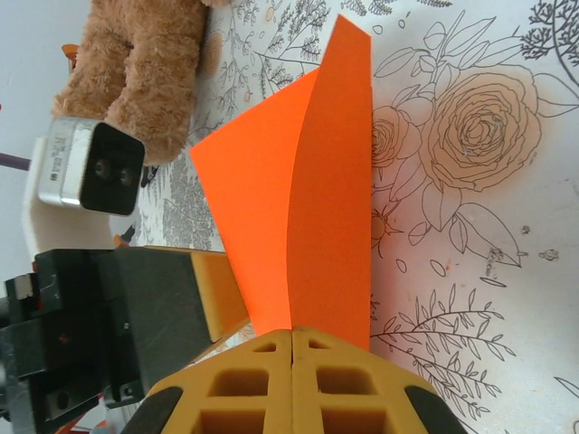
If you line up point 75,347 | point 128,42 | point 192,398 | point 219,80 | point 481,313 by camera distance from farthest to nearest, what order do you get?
1. point 128,42
2. point 219,80
3. point 75,347
4. point 481,313
5. point 192,398

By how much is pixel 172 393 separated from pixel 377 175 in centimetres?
11.6

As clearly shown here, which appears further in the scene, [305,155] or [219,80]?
[219,80]

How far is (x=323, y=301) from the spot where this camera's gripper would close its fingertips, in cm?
2.9

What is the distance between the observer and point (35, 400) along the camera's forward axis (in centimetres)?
12.6

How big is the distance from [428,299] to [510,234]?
37mm

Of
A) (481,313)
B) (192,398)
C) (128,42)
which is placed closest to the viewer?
(192,398)

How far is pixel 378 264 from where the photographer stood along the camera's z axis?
14.8 centimetres

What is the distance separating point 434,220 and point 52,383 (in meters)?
0.155

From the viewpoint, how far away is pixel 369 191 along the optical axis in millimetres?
139

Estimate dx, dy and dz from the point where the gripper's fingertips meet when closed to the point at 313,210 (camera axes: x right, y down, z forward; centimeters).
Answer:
(0.7, -3.6, 2.5)

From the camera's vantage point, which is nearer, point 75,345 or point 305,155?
point 305,155

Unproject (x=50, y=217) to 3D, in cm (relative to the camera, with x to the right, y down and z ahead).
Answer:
(-11.3, 0.1, 16.7)

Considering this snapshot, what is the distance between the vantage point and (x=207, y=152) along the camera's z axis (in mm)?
139

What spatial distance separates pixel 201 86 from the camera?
334 millimetres

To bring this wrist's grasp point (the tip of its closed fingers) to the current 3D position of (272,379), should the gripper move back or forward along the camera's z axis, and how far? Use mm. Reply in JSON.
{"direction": "back", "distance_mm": 27}

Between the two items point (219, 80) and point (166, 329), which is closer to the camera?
point (166, 329)

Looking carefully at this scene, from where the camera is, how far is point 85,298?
14.4cm

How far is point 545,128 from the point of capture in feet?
0.330

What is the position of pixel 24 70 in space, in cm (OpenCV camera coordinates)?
(-36.4, -19.9, 48.4)

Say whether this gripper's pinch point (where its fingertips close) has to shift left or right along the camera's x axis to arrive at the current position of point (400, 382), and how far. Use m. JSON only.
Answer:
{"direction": "right", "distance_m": 0.019}

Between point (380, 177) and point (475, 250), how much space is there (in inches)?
1.95

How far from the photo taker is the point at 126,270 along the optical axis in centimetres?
14.4

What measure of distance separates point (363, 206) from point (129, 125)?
8.40 inches

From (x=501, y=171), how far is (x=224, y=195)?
0.095 metres

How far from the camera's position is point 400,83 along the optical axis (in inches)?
5.66

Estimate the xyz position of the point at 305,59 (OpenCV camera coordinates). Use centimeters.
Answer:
(0.8, -8.8, 19.9)
